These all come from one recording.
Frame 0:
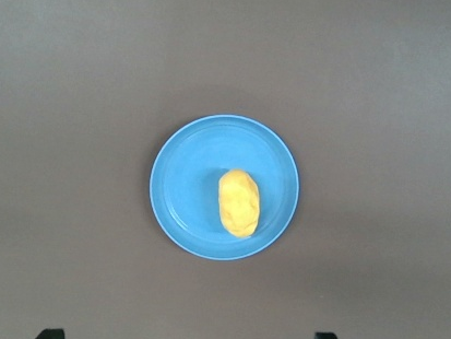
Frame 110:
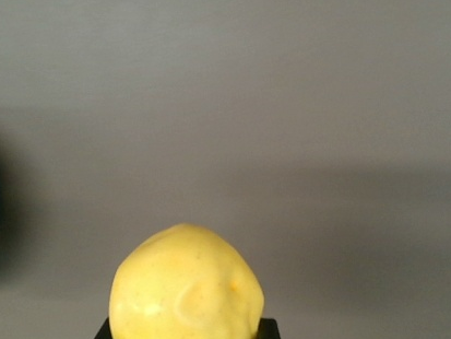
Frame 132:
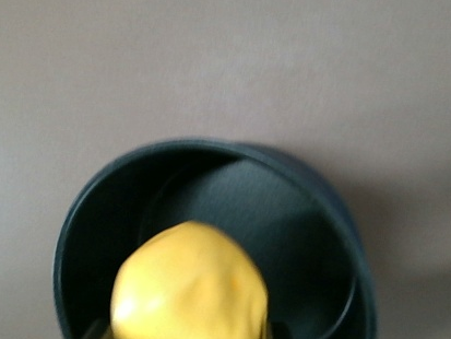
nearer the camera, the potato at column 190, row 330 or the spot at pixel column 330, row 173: potato at column 190, row 330
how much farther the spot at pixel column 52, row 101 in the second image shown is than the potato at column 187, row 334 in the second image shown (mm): 222
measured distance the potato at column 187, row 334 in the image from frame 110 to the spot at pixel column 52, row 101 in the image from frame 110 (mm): 281
